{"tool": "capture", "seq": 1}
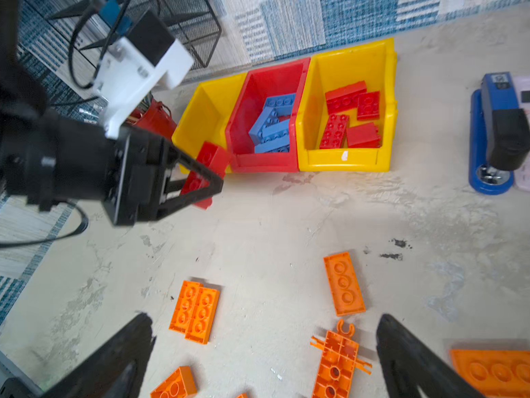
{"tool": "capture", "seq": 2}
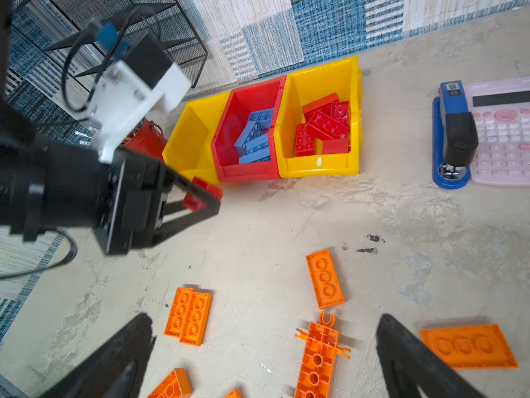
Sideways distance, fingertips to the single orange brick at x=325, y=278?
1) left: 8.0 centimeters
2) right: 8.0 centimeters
2
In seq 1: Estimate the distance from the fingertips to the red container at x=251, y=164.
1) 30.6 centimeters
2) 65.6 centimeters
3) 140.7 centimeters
1
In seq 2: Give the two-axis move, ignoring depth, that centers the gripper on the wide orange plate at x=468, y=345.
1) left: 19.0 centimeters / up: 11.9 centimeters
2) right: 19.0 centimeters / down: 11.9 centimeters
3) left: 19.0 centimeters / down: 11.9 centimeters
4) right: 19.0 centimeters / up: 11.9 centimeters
2
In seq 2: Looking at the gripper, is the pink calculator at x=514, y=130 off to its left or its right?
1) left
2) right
2
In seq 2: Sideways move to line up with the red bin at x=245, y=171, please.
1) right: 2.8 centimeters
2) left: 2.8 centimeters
2
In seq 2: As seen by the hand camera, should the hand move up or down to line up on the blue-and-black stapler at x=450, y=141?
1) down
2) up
2
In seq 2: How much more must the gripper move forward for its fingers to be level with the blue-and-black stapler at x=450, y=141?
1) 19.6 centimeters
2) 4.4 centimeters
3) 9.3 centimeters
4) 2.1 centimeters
1
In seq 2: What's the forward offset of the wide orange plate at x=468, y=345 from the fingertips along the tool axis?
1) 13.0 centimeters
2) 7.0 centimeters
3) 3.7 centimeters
2
